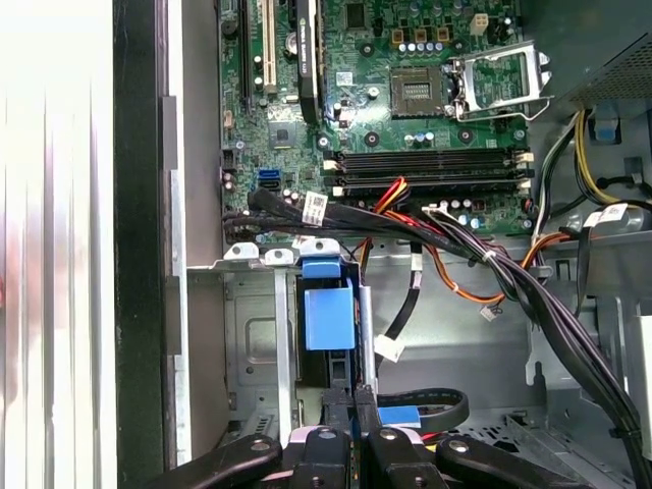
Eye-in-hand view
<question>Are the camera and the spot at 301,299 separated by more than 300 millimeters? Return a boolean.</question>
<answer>false</answer>
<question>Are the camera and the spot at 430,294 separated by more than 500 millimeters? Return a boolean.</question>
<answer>false</answer>
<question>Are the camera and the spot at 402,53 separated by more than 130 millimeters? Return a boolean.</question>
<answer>true</answer>
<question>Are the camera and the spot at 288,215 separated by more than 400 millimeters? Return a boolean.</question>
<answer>false</answer>
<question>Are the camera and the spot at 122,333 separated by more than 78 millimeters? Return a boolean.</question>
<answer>true</answer>
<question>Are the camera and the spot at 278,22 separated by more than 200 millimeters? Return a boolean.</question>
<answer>true</answer>
